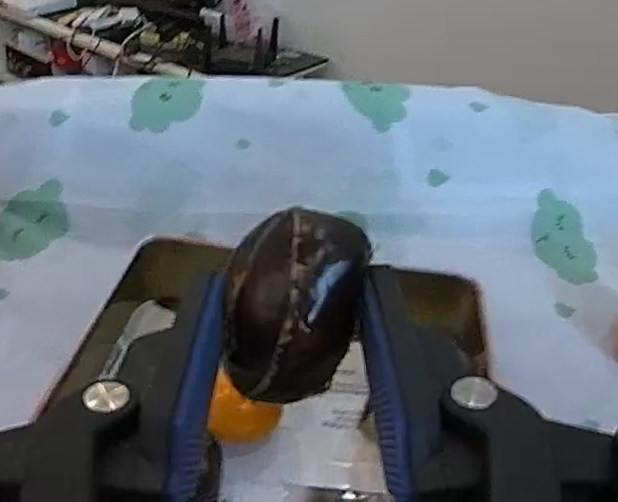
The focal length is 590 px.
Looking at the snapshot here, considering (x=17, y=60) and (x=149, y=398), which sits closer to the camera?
(x=149, y=398)

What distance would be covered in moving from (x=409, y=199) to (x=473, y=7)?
113.4 centimetres

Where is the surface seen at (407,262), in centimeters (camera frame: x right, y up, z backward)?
(5.5, -0.7, -32.2)

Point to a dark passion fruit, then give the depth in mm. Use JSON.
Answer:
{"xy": [299, 306], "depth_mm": 110}

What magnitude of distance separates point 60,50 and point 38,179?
1791 millimetres

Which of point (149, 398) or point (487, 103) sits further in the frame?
point (487, 103)

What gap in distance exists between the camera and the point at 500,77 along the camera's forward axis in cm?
132.2

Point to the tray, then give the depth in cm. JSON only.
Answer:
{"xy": [157, 263], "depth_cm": 25.7}

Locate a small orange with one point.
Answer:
(242, 411)

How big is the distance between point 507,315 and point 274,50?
53.07 inches

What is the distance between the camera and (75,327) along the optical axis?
260 millimetres

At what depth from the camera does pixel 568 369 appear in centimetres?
26.1

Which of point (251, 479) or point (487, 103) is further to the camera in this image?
point (487, 103)

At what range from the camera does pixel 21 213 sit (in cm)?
31.5

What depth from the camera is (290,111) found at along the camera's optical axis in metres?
0.35

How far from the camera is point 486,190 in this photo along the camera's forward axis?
348mm

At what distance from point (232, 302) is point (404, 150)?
0.26 m

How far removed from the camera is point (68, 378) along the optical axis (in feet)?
0.61

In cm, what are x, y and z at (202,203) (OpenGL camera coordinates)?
(-6.1, 2.7, -33.3)

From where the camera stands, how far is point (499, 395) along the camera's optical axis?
8.3cm
